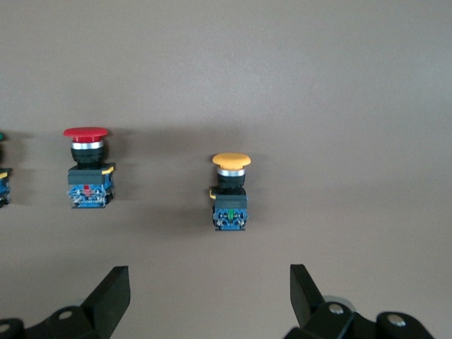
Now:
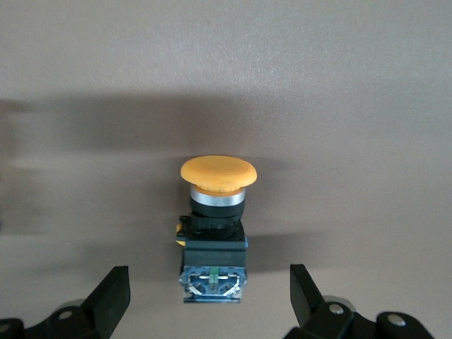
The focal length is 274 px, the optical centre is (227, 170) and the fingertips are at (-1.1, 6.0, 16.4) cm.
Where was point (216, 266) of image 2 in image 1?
[232, 208]
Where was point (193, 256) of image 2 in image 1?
[219, 203]
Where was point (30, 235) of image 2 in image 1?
[129, 200]
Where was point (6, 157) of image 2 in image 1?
[120, 157]
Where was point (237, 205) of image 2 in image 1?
[241, 176]
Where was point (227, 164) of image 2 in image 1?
[235, 155]
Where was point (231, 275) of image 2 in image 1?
[239, 214]
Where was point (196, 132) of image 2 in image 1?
[218, 140]
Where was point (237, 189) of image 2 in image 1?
[241, 167]
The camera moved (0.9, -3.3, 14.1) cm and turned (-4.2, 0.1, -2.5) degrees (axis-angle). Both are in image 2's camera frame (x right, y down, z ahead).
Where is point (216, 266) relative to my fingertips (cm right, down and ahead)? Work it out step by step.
In image 1: (232, 208)
Lens distortion: small
Corrected for the turn = (232, 208) rotated by (4.2, -0.1, 2.5) degrees = (230, 188)
Shift in y = 188 - 266 = -78 px
Pixels from centre = 188 - 170 = 18 px
Depth = (focal length * move down - pixels from centre * move ahead) / shift = (274 * (-3.3) - 18 * 14.1) / (-78) = (-904.2 - 253.8) / (-78) = -1158 / (-78) = 14.8 cm
Right of the camera = (x - centre x) * depth / focal length = (216 - 227) * 14.8 / 274 = -0.6 cm
Down from the camera = (y - centre y) * depth / focal length = (266 - 170) * 14.8 / 274 = 5.2 cm
Offset = (right, down, depth) - fingertips = (-0.6, 5.2, 14.8) - (-1.1, 6.0, 16.4) = (0.5, -0.8, -1.6) cm
Would closing now pinch that exact spot? yes
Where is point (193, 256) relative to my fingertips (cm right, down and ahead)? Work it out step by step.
In image 1: (219, 203)
Lens distortion: small
Corrected for the turn = (219, 203) rotated by (4.2, -0.1, 2.5) degrees = (218, 182)
Shift in y = 182 - 256 = -74 px
Pixels from centre = 182 - 170 = 12 px
Depth = (focal length * move down - pixels from centre * move ahead) / shift = (274 * (-3.3) - 12 * 14.1) / (-74) = (-904.2 - 169.2) / (-74) = -1073.4 / (-74) = 14.5 cm
Right of the camera = (x - centre x) * depth / focal length = (193 - 227) * 14.5 / 274 = -1.8 cm
Down from the camera = (y - centre y) * depth / focal length = (256 - 170) * 14.5 / 274 = 4.6 cm
Offset = (right, down, depth) - fingertips = (-1.8, 4.6, 14.5) - (-1.1, 6.0, 16.4) = (-0.7, -1.4, -1.9) cm
Would closing now pinch that exact spot? maybe
